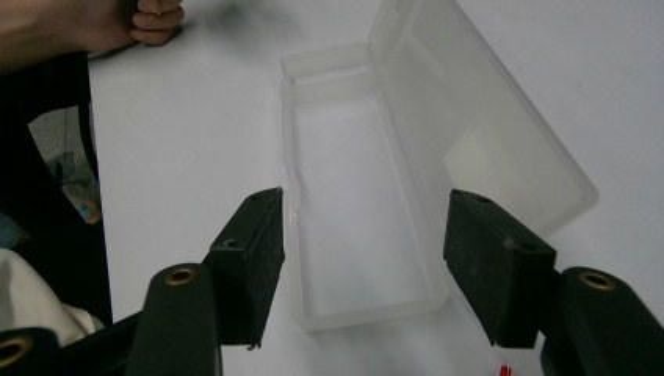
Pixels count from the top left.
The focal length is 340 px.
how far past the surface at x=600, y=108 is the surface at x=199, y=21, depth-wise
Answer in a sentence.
The surface at x=199, y=21 sits deeper in the scene than the surface at x=600, y=108, by 15.5 cm.

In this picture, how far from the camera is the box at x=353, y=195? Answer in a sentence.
The box at x=353, y=195 lies at roughly 20.9 cm from the camera.

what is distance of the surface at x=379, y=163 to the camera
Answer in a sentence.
The distance between the lens and the surface at x=379, y=163 is 22.1 cm.

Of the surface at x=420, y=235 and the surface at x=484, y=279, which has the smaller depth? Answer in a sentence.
Of the surface at x=420, y=235 and the surface at x=484, y=279, the lower depth value goes to the surface at x=484, y=279.

